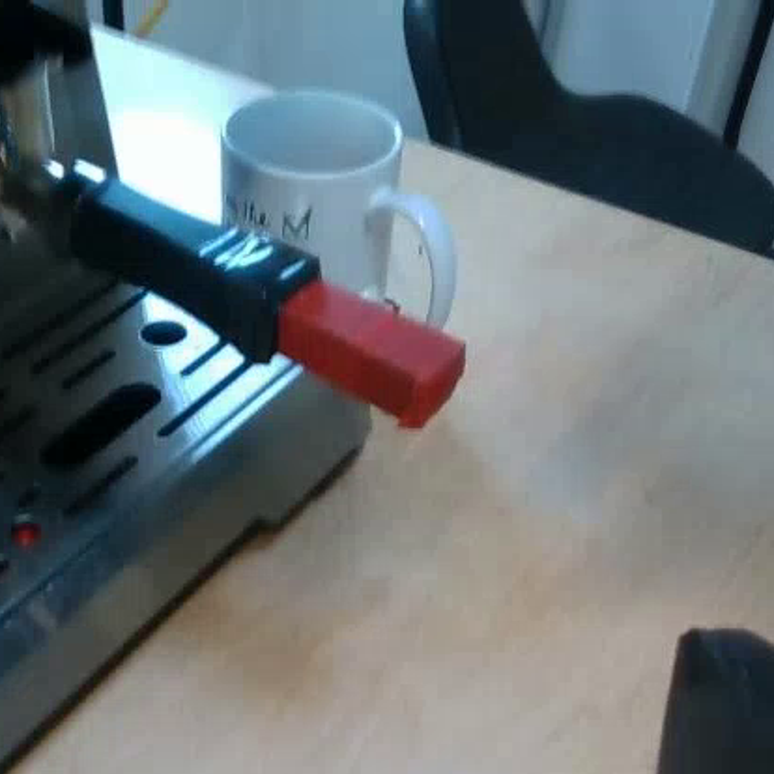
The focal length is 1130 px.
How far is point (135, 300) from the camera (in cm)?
47.3
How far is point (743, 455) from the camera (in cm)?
50.0
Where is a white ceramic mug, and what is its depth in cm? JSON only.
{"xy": [313, 157], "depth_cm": 54.7}
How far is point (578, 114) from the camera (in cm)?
117.8
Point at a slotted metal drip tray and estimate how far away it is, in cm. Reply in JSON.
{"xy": [0, 518], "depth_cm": 37.7}
